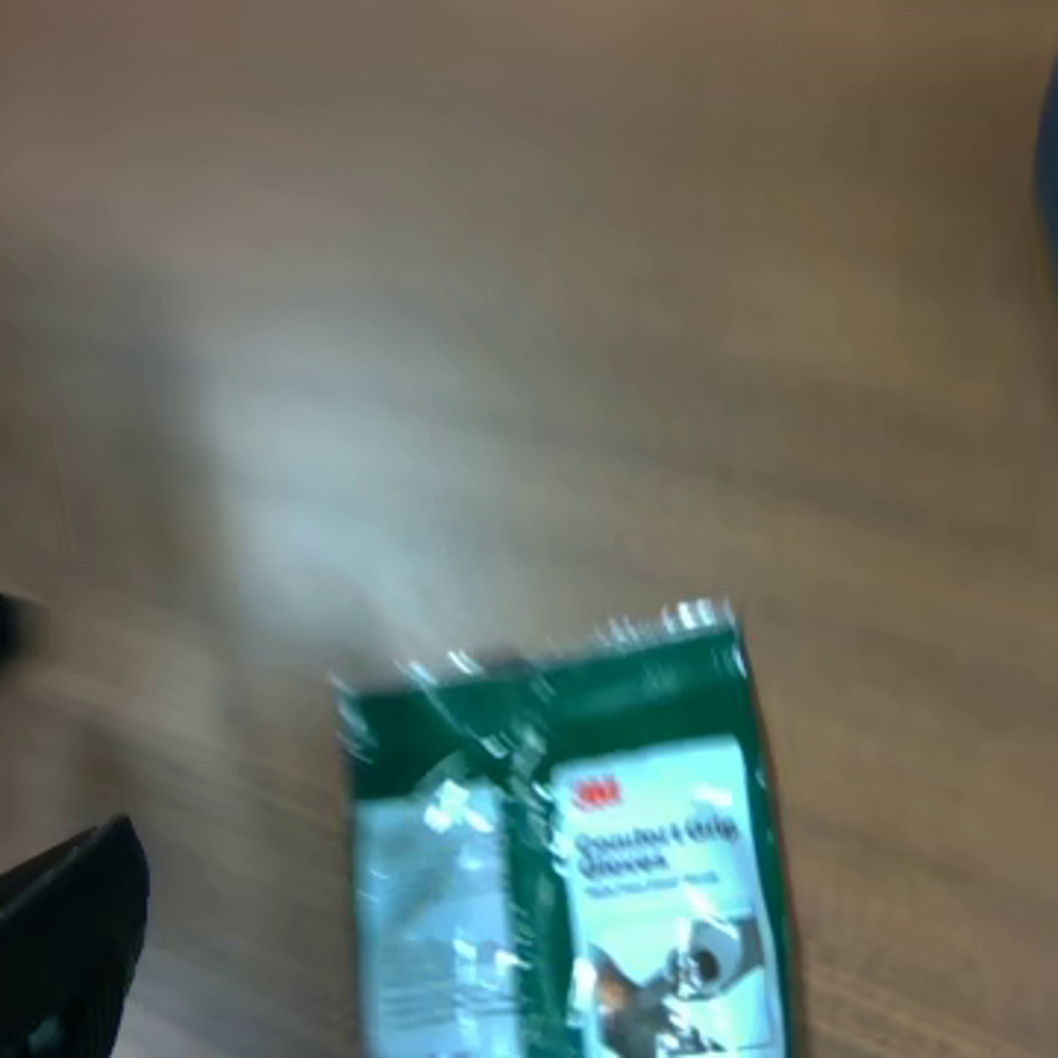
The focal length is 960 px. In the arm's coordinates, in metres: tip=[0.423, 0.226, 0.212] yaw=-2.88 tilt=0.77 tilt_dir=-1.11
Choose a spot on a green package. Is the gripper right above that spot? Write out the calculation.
Green package: at (571, 906)
Where the gripper would land: (733, 859)
Error right in the image ≈ -0.049 m
Error up in the image ≈ -0.015 m
Image right, in the arm's axes = (cos(yaw), sin(yaw)) = (cos(-2.88), sin(-2.88)) = (-0.966, -0.259)
Image up, in the arm's axes = (-sin(yaw), cos(yaw)) = (0.259, -0.966)
Move = error right * image right + error up * image up = -0.049 * (-0.966, -0.259) + (-0.015) * (0.259, -0.966) = (0.043, 0.027) m
Target = tip + move = (0.423, 0.226) + (0.043, 0.027) = (0.466, 0.253) m
Length of the move = sqrt(0.043^2 + 0.027^2) = 0.051 m
Lined up (within 0.02 m)? 0.051 >= 0.02, so no
